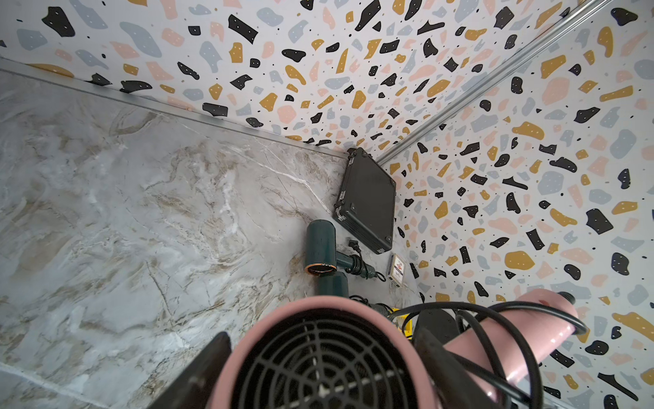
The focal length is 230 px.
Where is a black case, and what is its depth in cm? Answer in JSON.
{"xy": [364, 208], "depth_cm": 67.8}
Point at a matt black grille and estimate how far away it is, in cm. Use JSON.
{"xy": [323, 361], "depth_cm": 7.2}
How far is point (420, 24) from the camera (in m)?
0.485
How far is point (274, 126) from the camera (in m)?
0.631
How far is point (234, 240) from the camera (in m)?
0.464
